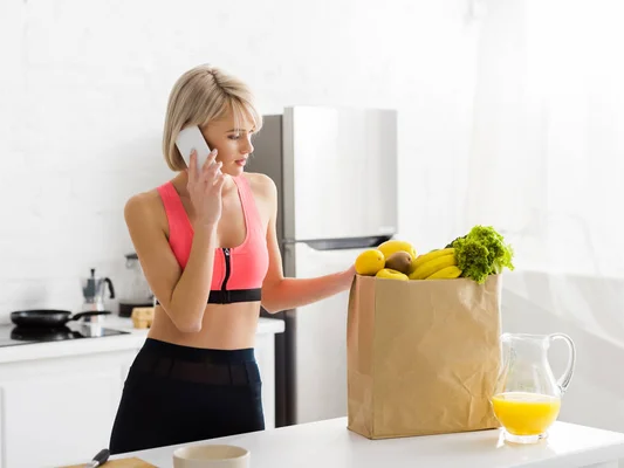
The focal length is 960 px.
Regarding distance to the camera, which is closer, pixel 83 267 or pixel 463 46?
pixel 83 267

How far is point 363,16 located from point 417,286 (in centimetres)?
291

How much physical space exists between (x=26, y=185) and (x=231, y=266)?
1.70 metres

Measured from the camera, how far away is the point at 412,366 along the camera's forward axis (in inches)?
70.3

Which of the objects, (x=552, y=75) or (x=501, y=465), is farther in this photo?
(x=552, y=75)

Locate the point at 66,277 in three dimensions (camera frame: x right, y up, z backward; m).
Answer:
(-0.93, -0.17, -3.65)

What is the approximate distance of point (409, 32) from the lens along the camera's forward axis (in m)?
4.62

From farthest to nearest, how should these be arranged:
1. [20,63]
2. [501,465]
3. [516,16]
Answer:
1. [516,16]
2. [20,63]
3. [501,465]

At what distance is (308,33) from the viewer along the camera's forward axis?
4.26 meters

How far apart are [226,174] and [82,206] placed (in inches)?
67.0

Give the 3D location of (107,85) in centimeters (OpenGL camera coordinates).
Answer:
(-79, 57, -370)

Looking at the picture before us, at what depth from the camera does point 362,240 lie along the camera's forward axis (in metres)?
3.93

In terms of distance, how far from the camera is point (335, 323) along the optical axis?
150 inches

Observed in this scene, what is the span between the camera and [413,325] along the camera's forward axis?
69.8 inches

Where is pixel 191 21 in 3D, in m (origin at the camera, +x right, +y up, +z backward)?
(-0.49, 0.86, -3.91)

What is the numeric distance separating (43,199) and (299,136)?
0.98 metres

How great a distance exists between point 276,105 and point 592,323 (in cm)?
160

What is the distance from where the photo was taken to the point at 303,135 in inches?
144

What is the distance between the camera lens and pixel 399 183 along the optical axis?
15.0 feet

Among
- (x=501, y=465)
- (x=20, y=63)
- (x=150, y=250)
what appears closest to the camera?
(x=501, y=465)

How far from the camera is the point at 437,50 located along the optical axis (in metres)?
4.70

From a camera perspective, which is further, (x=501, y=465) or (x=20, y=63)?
(x=20, y=63)

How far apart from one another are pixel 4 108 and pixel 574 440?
248cm
